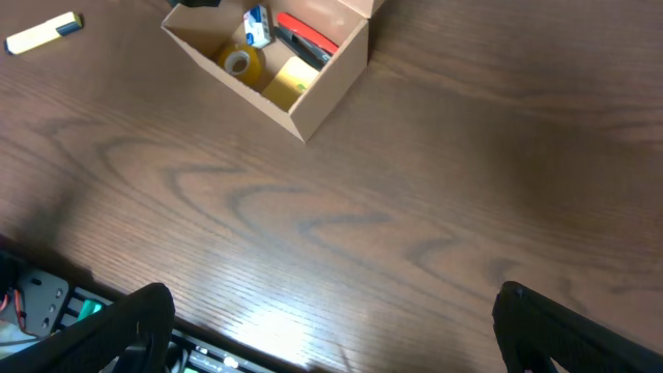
The sideways and vertical offset from the gripper's axis to the box seen at <201, 27> is 16.6 cm to the left and 7.7 cm up.
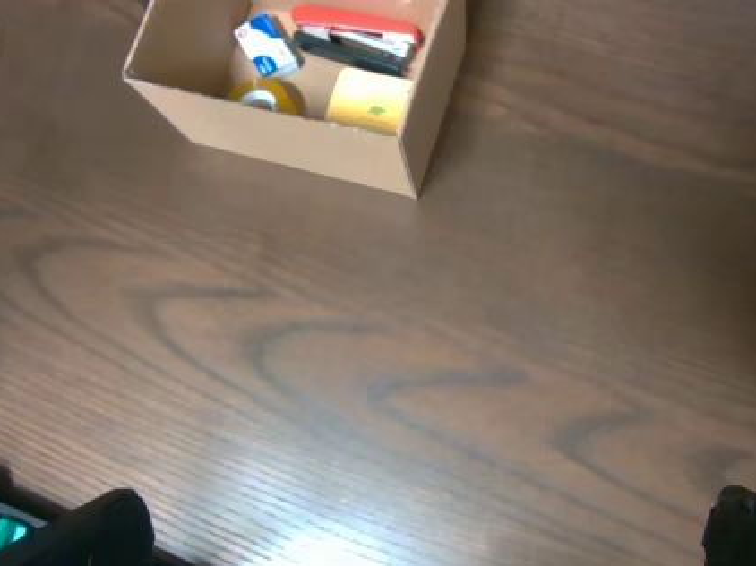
The sideways and vertical offset from the gripper's axis to the box seen at <187, 63> is 17.4 cm to the left and 6.6 cm up.
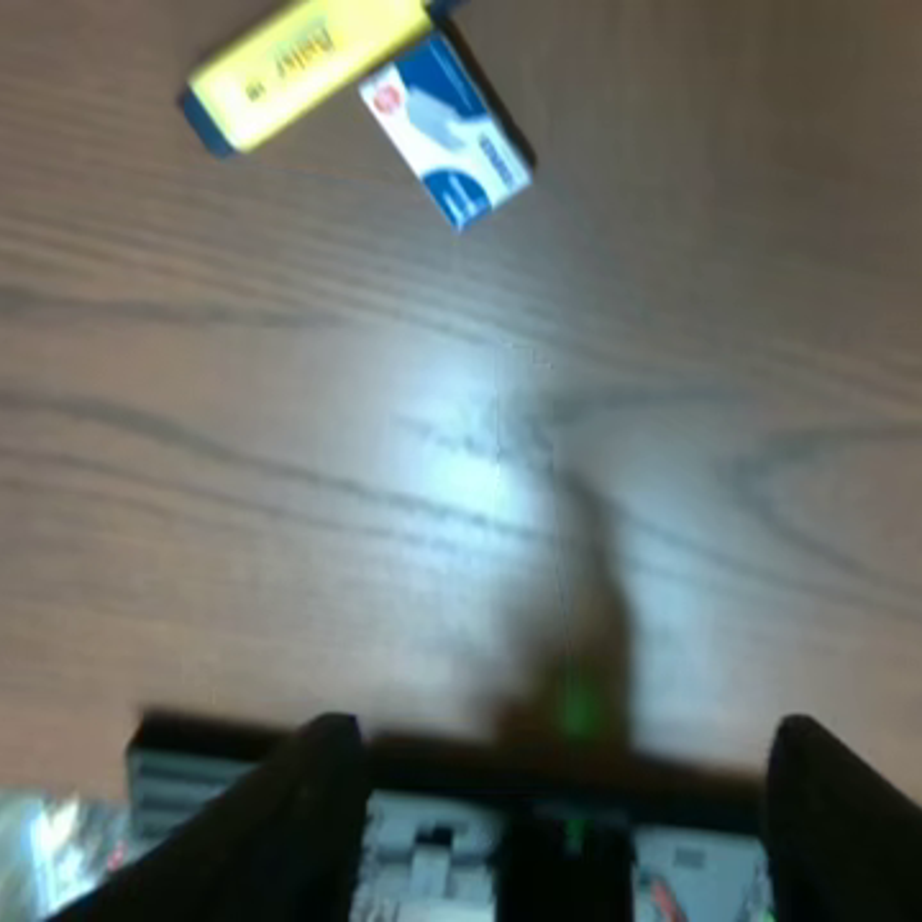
The sideways and vertical offset from the gripper's axis to the yellow highlighter seen at <265, 65> is 9.1 cm to the left and 7.0 cm up.
